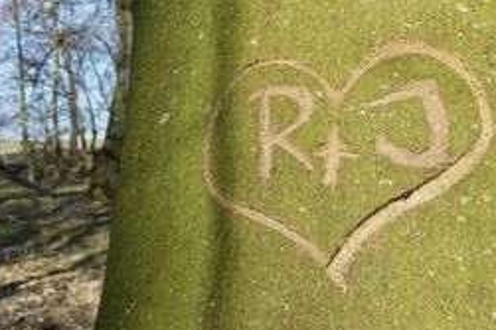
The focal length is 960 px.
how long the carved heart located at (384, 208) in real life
20.4 centimeters
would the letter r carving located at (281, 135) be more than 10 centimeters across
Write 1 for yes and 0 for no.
0
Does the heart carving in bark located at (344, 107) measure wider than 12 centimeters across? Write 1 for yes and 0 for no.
1
